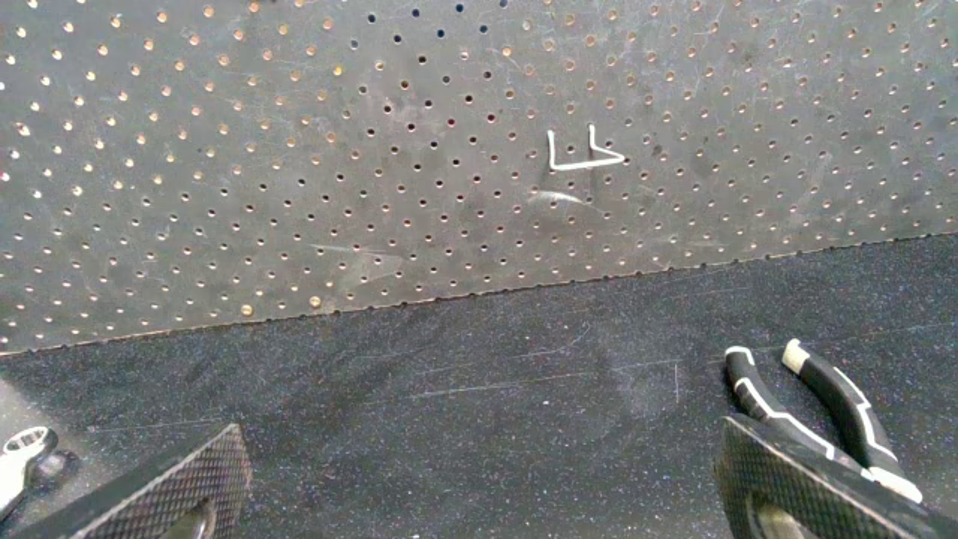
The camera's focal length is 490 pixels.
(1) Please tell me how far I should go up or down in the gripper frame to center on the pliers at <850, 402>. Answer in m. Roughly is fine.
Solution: In gripper coordinates, the vertical correction needed to align with the pliers at <850, 402> is 0.09 m down.
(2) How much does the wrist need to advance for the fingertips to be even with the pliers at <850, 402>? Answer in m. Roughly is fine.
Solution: In the gripper's forward direction, the gap from the tips to the pliers at <850, 402> measures 0.13 m.
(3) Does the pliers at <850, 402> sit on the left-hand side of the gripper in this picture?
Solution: No
